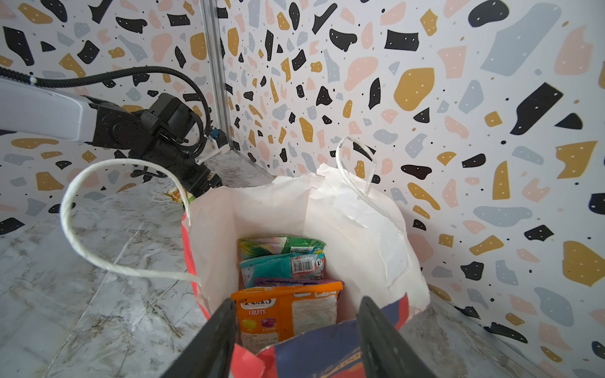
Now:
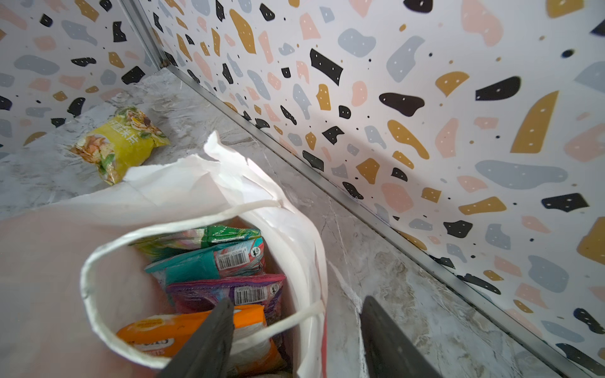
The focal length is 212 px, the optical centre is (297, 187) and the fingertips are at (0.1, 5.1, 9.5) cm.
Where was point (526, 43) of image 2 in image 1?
[481, 137]
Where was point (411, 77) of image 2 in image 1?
[421, 154]
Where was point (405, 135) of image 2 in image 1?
[421, 192]
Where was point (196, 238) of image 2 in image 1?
[281, 243]
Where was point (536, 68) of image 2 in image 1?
[491, 149]
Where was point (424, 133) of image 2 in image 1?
[434, 190]
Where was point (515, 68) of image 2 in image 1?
[480, 149]
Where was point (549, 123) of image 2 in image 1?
[508, 179]
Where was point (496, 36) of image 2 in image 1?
[465, 134]
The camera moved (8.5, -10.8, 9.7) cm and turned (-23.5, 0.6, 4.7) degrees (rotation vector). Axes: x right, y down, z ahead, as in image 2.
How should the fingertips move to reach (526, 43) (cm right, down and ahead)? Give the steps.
Match in image 1: (481, 137)
Lens distortion: small, but non-square pixels can throw off triangulation
Estimated depth ≈ 15.9 cm
Right of the camera ≈ 17.2 cm
Down from the camera ≈ -10.1 cm
Offset = (right, down, depth) − fingertips = (17.2, -10.1, 15.9) − (0.1, 5.1, 9.5) = (17.1, -15.2, 6.4) cm
Between the fingers? no
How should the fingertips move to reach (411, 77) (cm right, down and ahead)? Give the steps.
Match in image 1: (421, 154)
Lens distortion: small, but non-square pixels can throw off triangulation
Estimated depth ≈ 22.6 cm
Right of the camera ≈ 12.1 cm
Down from the camera ≈ -11.0 cm
Offset = (right, down, depth) − fingertips = (12.1, -11.0, 22.6) − (0.1, 5.1, 9.5) = (12.0, -16.1, 13.1) cm
Between the fingers? no
